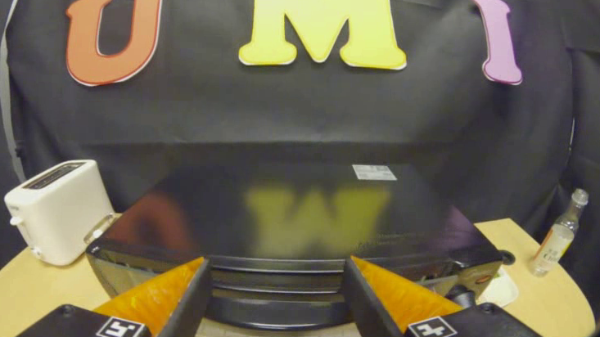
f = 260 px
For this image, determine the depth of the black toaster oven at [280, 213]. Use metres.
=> 0.214m
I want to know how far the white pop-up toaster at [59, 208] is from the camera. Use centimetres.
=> 29.2cm
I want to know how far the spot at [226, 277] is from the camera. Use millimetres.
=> 150mm
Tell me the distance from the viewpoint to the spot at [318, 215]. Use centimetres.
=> 21.2cm
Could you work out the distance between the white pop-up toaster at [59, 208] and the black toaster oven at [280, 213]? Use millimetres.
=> 390mm
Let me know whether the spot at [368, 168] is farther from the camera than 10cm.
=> Yes
